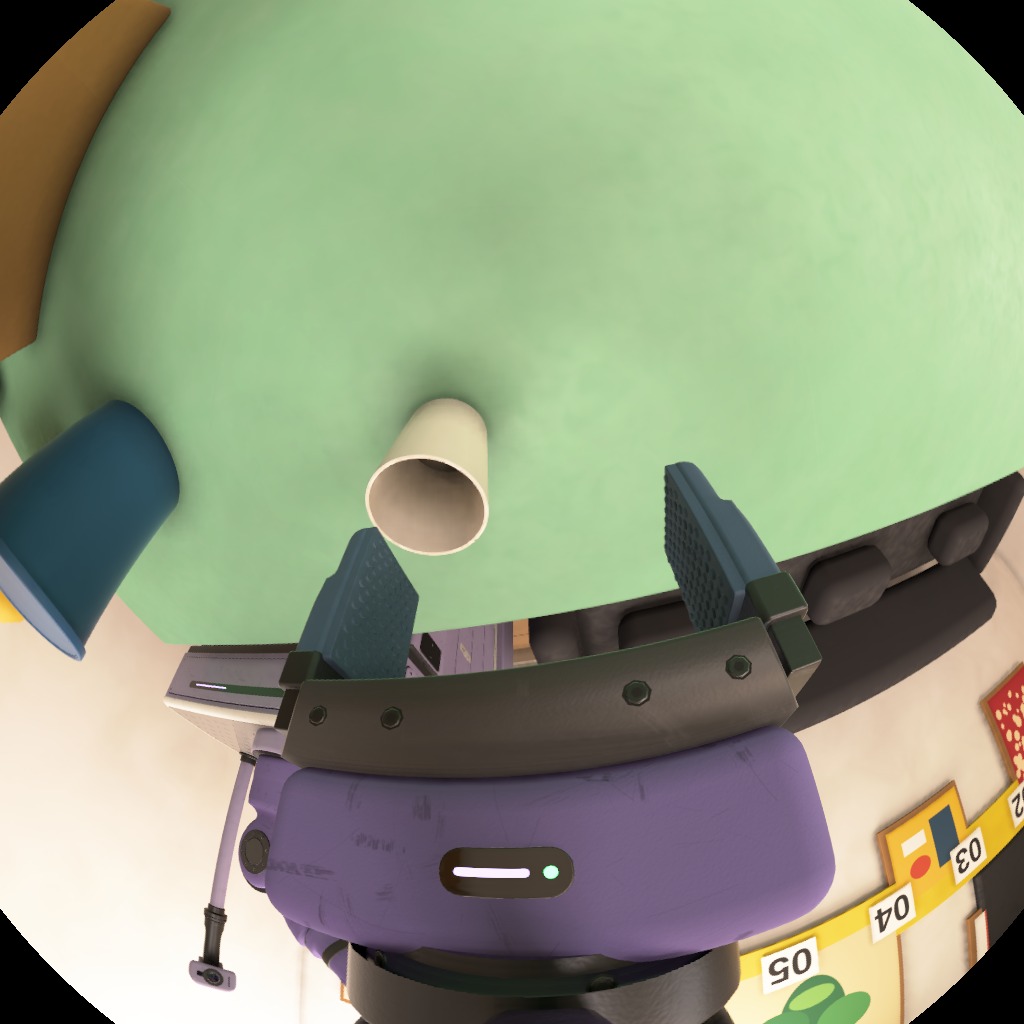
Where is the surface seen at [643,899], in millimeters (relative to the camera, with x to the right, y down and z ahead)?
(17, 49, 30)

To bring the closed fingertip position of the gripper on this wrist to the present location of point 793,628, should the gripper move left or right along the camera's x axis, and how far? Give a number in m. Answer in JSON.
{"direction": "right", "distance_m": 0.051}

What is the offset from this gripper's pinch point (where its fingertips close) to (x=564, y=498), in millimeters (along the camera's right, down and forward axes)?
(37, -20, 183)

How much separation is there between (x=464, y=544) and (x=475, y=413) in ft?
0.306

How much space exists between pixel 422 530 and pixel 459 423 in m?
0.070

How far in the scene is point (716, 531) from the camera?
8.6 cm

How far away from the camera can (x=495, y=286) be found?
0.213m

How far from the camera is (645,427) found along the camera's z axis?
0.274 m

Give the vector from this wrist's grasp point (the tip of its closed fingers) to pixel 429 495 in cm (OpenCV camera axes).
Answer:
(-6.2, -2.1, 13.3)

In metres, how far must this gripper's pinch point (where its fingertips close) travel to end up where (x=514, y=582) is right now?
0.251

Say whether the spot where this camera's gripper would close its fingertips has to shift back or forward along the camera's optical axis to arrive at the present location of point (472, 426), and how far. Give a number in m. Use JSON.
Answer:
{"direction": "forward", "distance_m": 0.108}

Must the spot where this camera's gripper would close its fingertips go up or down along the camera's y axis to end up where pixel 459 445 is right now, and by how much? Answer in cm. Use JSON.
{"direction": "up", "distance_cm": 4.5}

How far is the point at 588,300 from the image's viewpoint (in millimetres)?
218

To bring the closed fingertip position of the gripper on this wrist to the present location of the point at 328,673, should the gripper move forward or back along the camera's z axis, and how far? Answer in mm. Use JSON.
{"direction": "back", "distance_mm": 44}

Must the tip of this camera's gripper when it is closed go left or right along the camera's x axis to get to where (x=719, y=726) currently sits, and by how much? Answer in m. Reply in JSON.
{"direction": "right", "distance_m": 0.026}

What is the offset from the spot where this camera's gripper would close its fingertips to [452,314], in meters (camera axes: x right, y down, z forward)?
(-0.043, -0.135, 0.093)

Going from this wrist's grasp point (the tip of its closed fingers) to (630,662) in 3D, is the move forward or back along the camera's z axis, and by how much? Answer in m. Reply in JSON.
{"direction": "back", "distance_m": 0.071}

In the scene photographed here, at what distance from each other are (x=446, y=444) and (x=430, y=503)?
0.068 metres

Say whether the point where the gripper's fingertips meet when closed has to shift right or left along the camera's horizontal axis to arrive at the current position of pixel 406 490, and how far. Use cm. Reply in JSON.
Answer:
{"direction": "left", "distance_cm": 7.5}

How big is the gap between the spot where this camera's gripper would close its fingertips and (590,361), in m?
0.165
